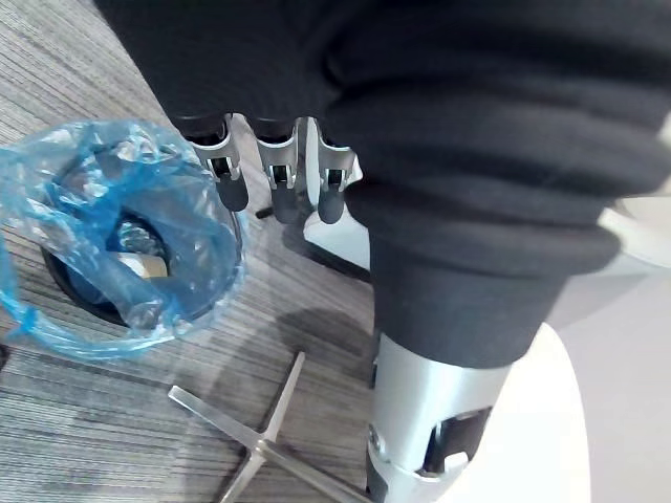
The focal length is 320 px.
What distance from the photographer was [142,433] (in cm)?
54.3

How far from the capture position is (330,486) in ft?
1.700

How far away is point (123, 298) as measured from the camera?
33.7 centimetres

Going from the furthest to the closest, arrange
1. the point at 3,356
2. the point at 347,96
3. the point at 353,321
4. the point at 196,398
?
the point at 353,321 > the point at 196,398 > the point at 3,356 > the point at 347,96

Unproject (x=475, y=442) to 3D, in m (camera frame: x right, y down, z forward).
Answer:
(0.038, 0.051, 0.090)

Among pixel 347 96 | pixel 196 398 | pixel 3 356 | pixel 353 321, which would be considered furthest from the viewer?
pixel 353 321

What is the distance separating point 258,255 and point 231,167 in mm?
599

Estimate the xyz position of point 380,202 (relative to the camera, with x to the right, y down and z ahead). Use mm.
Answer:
(7, -12, 62)

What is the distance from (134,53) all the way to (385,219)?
6.3cm

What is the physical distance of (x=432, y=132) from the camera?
0.165 ft

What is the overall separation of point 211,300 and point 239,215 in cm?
12.2

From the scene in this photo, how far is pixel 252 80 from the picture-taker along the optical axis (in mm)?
66

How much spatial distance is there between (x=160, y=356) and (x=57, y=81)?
48.8 centimetres

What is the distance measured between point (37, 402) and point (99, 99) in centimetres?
49.5

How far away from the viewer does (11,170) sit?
0.887 feet

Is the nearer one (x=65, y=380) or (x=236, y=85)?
(x=236, y=85)

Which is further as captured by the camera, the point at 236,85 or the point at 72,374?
the point at 72,374

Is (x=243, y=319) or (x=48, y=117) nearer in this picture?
(x=48, y=117)

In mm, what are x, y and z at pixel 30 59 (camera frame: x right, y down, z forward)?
(-494, -321, 489)

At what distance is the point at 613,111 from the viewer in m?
0.044

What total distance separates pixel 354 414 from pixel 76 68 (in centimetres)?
97.1

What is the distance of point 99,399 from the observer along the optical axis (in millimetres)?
508

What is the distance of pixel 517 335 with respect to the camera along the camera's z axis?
0.226 ft
